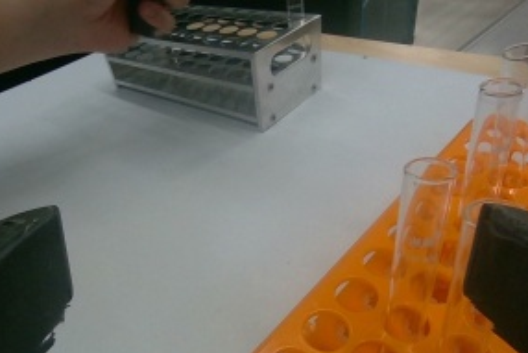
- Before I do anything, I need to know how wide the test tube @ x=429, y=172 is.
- 1.4 cm
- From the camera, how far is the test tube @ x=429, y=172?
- 12.7 cm
